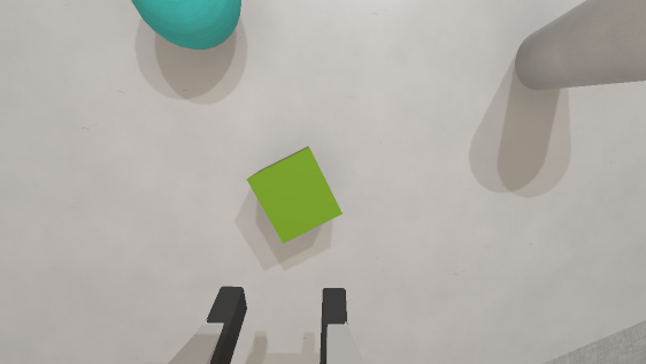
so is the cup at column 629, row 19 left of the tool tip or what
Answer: No
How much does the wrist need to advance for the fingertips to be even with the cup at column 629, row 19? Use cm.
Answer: 9.5
